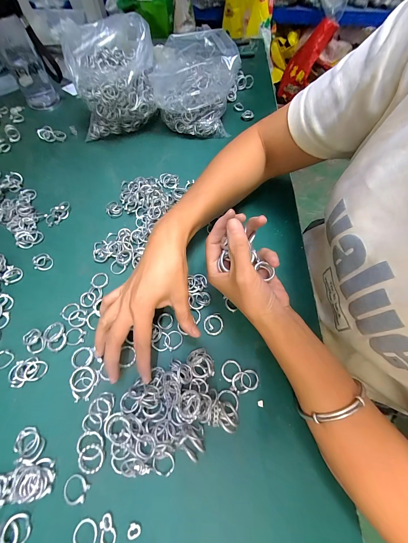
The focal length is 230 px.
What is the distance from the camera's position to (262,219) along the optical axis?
0.728 feet

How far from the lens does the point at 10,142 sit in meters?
0.441

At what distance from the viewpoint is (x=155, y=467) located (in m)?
0.221

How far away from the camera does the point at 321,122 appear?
234mm

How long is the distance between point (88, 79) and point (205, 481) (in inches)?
22.92

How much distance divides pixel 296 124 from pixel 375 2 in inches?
75.57

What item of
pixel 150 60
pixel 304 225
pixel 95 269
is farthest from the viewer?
pixel 304 225

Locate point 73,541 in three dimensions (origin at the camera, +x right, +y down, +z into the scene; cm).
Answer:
(-11.3, 23.3, 19.6)

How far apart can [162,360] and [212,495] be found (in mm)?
131

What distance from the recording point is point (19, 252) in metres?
0.327

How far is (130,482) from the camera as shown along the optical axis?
215mm

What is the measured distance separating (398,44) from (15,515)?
498 millimetres

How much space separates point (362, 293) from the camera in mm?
202

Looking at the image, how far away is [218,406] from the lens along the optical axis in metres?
0.231

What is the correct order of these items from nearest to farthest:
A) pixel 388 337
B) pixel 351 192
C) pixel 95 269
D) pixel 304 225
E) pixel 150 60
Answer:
pixel 388 337 < pixel 351 192 < pixel 95 269 < pixel 150 60 < pixel 304 225

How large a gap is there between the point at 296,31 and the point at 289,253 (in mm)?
1801

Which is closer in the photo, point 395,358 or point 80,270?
point 395,358

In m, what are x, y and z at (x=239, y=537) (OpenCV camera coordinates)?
(0.031, 0.238, 0.204)

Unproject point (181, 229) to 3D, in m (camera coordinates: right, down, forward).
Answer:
(-0.024, -0.044, 0.240)

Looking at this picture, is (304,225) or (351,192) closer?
(351,192)

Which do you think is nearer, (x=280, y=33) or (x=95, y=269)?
(x=95, y=269)

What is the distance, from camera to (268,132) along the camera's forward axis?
28.9cm

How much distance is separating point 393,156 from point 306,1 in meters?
1.911
